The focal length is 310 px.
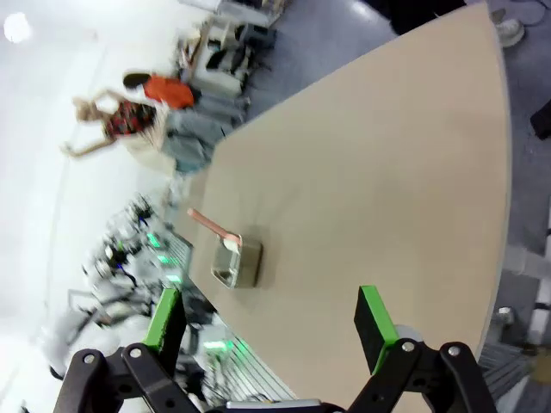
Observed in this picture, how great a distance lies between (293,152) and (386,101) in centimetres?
27.4

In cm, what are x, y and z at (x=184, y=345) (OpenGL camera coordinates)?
(-33.7, -49.1, -104.5)

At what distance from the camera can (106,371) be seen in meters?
0.090

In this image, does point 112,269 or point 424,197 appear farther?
point 112,269

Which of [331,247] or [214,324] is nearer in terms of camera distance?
[331,247]

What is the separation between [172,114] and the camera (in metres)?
1.918

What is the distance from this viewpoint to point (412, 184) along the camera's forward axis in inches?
14.25

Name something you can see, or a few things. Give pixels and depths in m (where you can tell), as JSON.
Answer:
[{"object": "pan", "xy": [237, 262]}, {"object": "table", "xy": [370, 172], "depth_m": 0.436}]

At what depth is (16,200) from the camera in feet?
11.680

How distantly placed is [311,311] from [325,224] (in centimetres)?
14.5

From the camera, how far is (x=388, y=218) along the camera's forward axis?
1.272 feet

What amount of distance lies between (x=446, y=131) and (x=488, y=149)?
0.066 m

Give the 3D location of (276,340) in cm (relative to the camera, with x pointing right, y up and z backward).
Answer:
(0.1, -24.4, -56.0)

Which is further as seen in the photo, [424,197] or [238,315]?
[238,315]

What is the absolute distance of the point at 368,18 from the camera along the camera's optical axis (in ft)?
5.802

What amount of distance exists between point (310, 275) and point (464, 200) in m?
0.293

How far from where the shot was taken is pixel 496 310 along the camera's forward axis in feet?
2.884

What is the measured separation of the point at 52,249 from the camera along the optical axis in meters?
3.884
